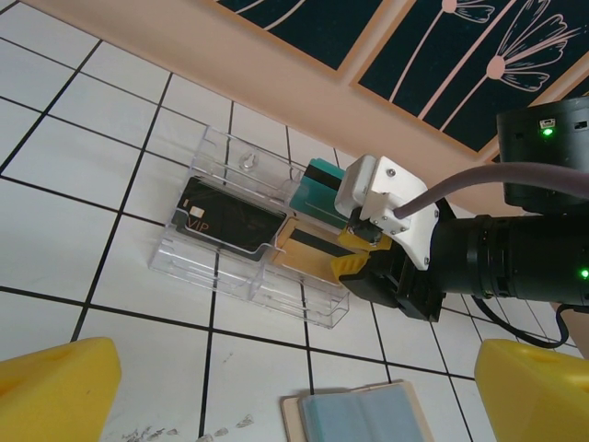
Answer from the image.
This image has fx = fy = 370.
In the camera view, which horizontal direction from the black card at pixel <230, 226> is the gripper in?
right

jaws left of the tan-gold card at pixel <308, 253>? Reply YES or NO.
YES

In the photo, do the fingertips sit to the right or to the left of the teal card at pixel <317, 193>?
left

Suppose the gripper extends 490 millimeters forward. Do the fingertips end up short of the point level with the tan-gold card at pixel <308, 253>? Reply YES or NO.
NO

